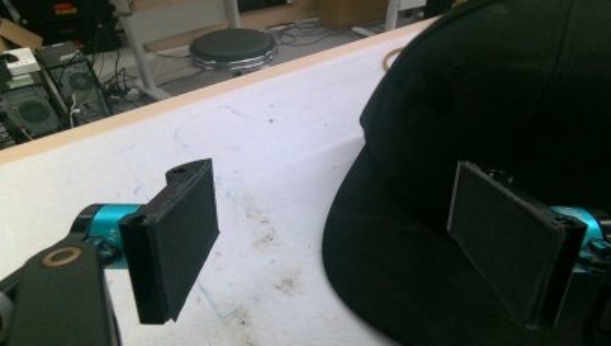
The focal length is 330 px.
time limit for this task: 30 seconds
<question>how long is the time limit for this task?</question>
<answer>30 seconds</answer>
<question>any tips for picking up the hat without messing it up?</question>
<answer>grip the brim gently, don't crush the crown</answer>
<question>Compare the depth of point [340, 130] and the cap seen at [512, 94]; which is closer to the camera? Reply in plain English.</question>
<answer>The closer one is the cap seen at [512, 94].</answer>
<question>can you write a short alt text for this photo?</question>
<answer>a robot gripper reaches toward a black cap on a scuffed white table.</answer>
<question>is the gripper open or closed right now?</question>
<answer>it's open</answer>
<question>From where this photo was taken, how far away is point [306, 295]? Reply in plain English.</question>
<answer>The camera is 20.0 centimeters from point [306, 295].</answer>
